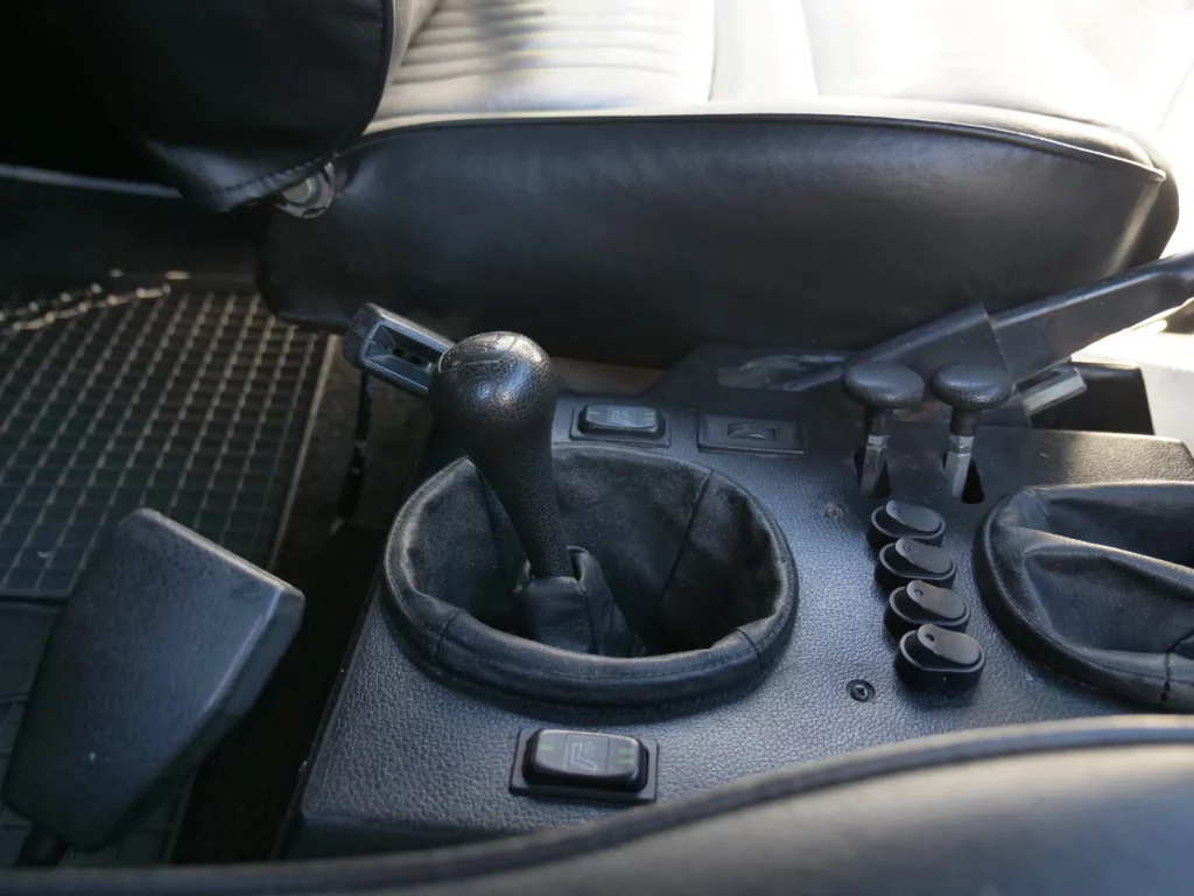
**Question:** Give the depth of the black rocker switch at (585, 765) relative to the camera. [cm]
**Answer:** Depth: 67.2 cm.

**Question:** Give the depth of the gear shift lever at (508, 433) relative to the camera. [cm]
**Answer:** Depth: 67.2 cm.

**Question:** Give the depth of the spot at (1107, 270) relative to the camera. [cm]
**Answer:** Depth: 88.9 cm.

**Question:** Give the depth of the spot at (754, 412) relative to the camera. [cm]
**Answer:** Depth: 91.3 cm.

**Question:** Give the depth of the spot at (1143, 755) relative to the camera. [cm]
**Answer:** Depth: 47.3 cm.

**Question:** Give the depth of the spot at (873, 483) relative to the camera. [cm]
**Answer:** Depth: 86.2 cm.

